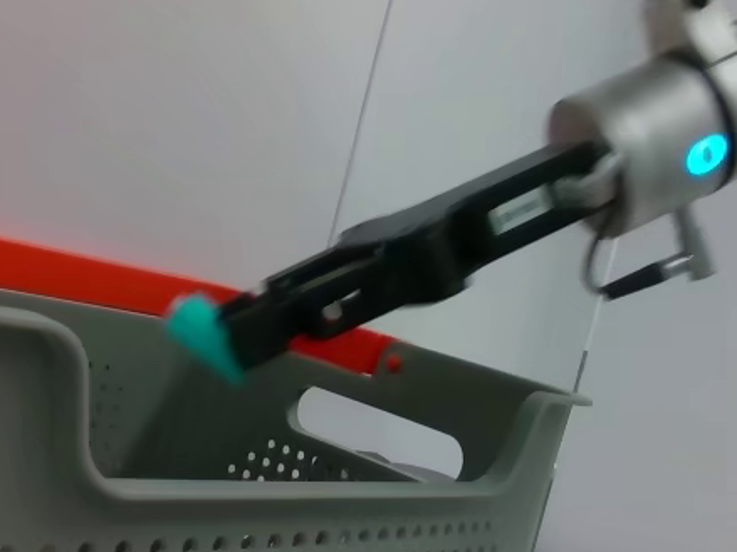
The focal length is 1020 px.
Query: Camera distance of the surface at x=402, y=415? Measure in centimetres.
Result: 50.4 centimeters
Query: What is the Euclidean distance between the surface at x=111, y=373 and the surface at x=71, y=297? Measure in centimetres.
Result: 4.7 centimeters
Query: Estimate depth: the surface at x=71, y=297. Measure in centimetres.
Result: 51.4 centimeters
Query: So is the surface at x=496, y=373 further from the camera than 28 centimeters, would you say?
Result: Yes
